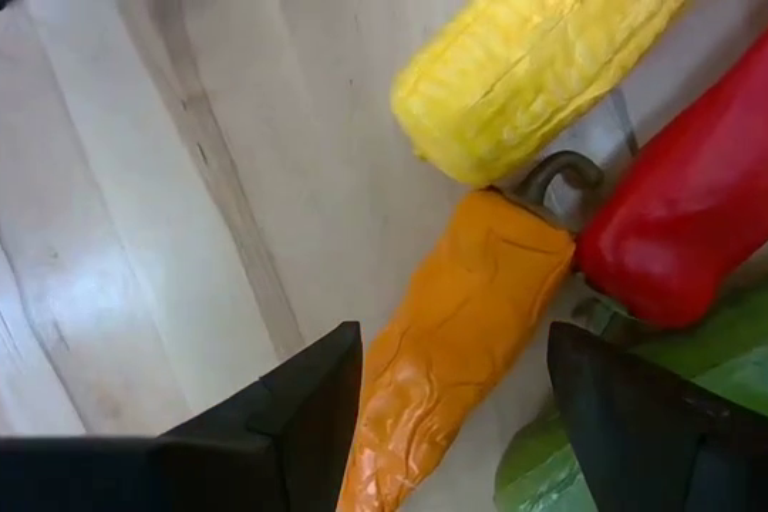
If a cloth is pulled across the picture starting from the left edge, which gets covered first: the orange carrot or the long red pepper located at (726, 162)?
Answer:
the orange carrot
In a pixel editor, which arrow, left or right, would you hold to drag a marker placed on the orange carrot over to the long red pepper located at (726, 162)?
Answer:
right
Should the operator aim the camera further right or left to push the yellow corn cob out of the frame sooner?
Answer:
left
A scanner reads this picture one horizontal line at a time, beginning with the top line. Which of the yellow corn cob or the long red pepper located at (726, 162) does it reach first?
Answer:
the yellow corn cob
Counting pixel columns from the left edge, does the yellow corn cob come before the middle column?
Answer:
no
